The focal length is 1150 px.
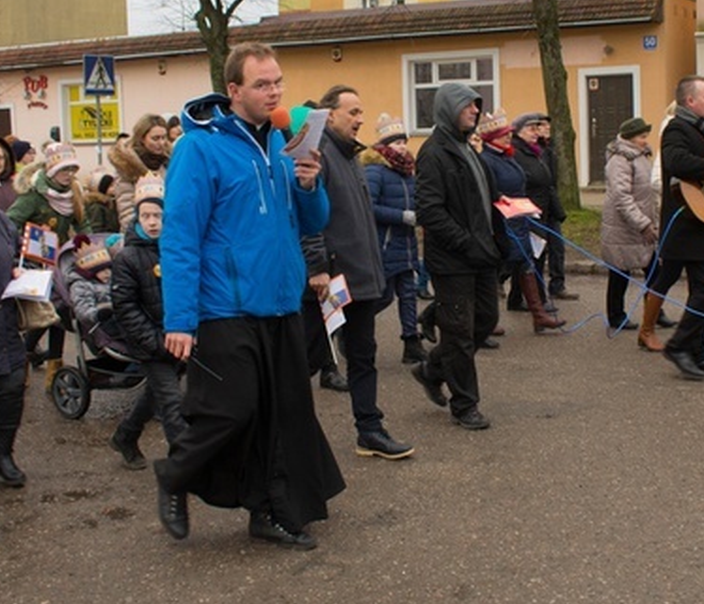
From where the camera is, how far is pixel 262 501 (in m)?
4.95

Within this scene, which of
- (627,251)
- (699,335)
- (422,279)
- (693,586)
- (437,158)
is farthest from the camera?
(422,279)

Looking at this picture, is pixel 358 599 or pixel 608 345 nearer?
pixel 358 599

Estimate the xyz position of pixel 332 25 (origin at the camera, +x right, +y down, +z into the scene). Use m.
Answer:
(-0.44, -6.21, 25.62)

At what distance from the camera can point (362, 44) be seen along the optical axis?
25.6m

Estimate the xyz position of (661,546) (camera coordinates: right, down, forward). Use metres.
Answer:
(1.25, 0.98, 4.75)

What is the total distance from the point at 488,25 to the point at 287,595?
20903 millimetres

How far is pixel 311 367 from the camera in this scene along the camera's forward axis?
18.8ft

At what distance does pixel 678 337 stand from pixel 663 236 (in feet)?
2.34

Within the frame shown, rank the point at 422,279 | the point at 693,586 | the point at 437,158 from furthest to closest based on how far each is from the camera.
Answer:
the point at 422,279
the point at 437,158
the point at 693,586

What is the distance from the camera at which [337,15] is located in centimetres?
2655

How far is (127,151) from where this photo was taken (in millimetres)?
7759

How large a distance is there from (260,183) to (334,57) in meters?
21.8

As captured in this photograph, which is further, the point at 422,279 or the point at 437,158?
the point at 422,279

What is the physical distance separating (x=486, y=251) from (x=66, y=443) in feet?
8.92

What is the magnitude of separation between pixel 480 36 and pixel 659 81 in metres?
3.97

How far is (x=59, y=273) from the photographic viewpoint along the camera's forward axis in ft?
25.6

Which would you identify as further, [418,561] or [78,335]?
[78,335]

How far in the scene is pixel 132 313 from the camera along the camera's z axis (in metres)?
5.93

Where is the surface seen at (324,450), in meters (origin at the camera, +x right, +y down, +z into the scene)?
(-0.12, 0.64, 5.07)

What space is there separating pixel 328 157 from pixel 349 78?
20.1m

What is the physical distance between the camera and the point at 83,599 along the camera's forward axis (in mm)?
4496

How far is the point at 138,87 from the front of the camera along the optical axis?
28.2m
